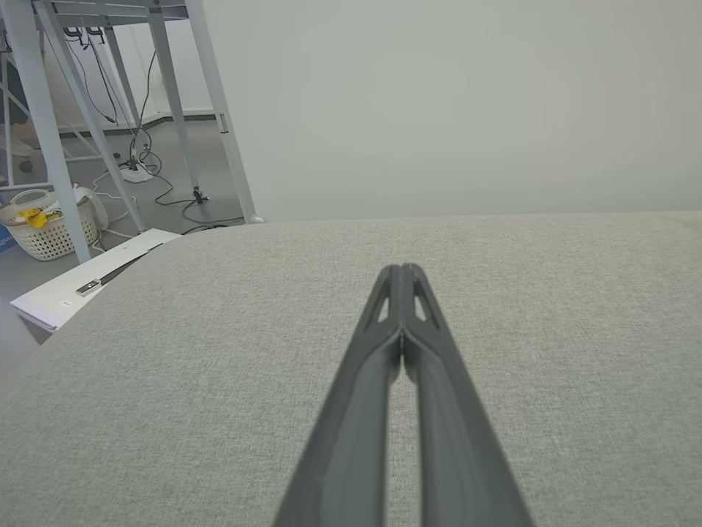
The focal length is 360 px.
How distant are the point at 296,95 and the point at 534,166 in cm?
38.7

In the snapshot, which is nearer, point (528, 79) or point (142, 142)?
point (528, 79)

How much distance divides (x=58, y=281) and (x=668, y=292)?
3.270 ft

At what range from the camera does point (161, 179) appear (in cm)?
181.4

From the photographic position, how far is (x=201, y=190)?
64.04 inches

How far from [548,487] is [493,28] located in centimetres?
51.9

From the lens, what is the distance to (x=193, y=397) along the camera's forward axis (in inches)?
10.02

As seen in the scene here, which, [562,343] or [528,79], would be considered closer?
[562,343]

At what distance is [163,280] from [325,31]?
373 mm

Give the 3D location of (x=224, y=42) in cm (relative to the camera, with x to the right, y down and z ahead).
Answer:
(-17.3, -30.4, 49.2)

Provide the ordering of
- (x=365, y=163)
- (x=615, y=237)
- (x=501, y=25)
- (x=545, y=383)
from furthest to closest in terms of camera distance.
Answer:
(x=365, y=163) > (x=501, y=25) > (x=615, y=237) > (x=545, y=383)

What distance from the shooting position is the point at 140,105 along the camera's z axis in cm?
260.9

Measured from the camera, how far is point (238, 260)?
0.397m

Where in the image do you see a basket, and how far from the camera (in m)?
[48,227], 1.154 m

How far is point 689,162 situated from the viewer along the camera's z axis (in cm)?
52.5

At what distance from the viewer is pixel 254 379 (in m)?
0.258

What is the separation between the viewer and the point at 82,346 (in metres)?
0.321

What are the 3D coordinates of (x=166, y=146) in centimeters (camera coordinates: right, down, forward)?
(-115.2, -73.8, 231.5)
